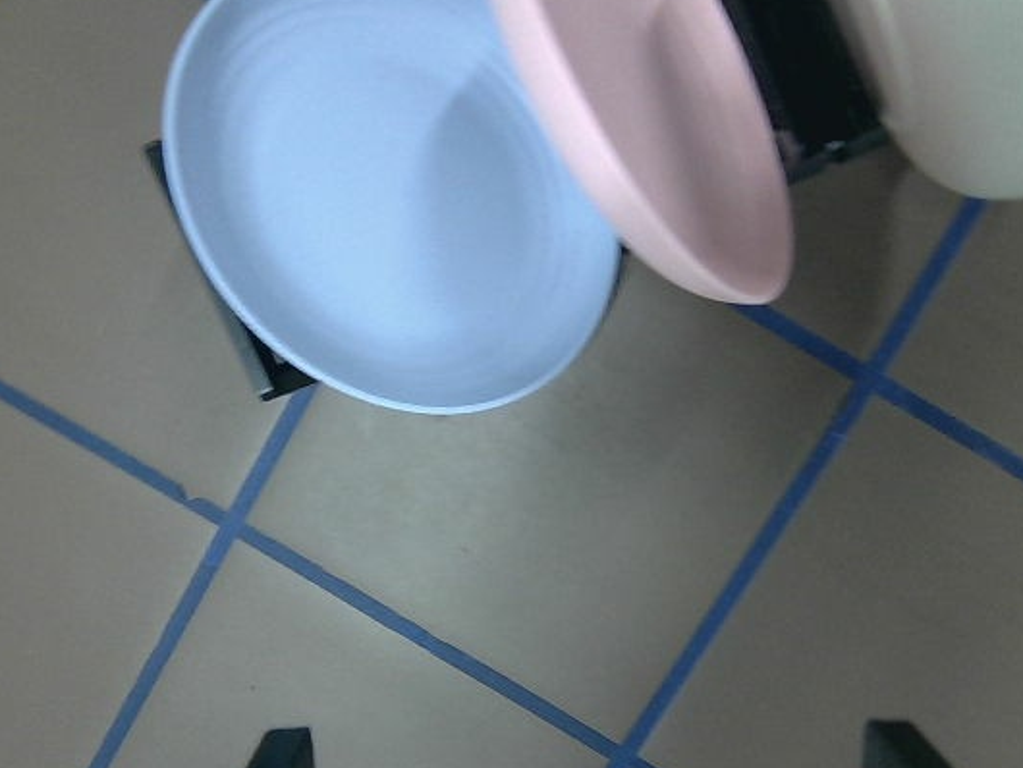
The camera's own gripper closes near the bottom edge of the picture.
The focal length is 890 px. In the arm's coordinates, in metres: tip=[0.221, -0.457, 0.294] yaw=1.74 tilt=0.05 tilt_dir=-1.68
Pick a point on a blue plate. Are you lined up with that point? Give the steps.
Blue plate: pixel (385, 207)
Spot straight below the gripper: (572, 474)
Offset right in the picture ≈ -0.083 m
Offset up in the picture ≈ 0.131 m
Picture right, in the arm's axes = (cos(yaw), sin(yaw)) = (cos(1.74), sin(1.74)) = (-0.168, 0.986)
Picture up, in the arm's axes = (-sin(yaw), cos(yaw)) = (-0.986, -0.168)
Move = offset right × picture right + offset up × picture up = -0.083 × (-0.168, 0.986) + 0.131 × (-0.986, -0.168) = (-0.115, -0.104) m
New position = tip + move = (0.221, -0.457) + (-0.115, -0.104) = (0.106, -0.561) m
Length of the move = √((-0.115)² + (-0.104)²) = 0.155 m
Lined up (within 0.02 m)? 0.155 ≥ 0.02, so no
